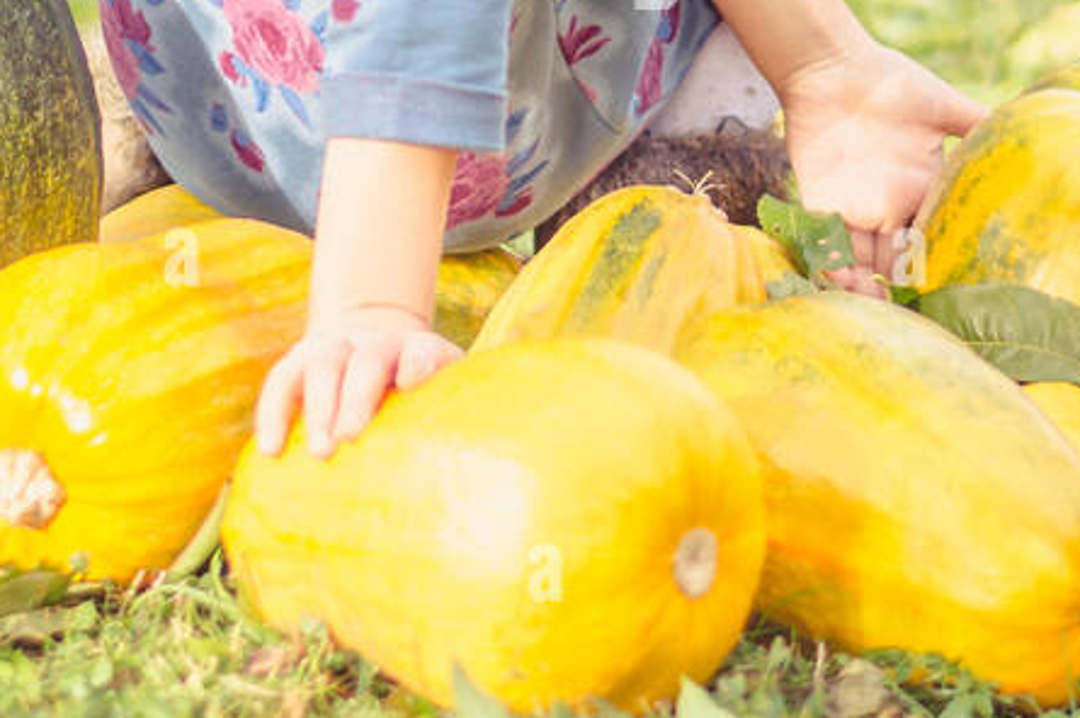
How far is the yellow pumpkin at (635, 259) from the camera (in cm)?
243.4
